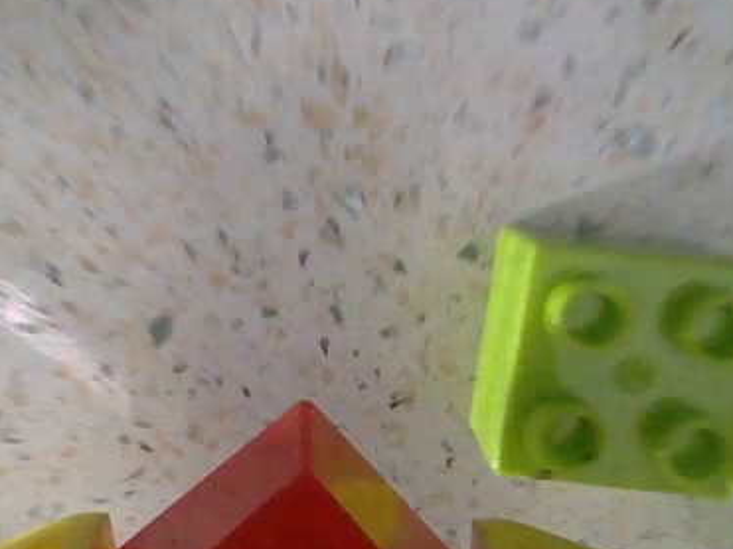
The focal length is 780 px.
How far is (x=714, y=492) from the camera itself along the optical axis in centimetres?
10.5

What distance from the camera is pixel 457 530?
0.127 m

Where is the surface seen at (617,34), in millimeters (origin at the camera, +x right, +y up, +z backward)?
(35, 34, -114)

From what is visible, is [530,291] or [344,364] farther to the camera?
[344,364]

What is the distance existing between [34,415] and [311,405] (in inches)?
1.84

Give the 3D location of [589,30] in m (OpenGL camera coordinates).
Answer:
(0.031, 0.035, -0.113)

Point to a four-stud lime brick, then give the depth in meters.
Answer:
(623,360), 0.102 meters

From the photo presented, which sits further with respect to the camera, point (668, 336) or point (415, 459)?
point (415, 459)

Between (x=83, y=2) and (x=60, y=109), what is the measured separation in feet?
0.052

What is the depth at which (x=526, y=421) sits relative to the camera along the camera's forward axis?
10.3cm

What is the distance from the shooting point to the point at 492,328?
11.4 cm

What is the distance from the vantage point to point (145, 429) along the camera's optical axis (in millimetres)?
121

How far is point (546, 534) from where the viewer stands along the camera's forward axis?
86 mm

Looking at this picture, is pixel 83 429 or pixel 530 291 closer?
pixel 530 291

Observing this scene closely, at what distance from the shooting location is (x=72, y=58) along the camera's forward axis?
0.362ft

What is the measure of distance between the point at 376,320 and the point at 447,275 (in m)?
0.013

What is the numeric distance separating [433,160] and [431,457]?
46mm

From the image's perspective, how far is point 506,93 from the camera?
11.4cm
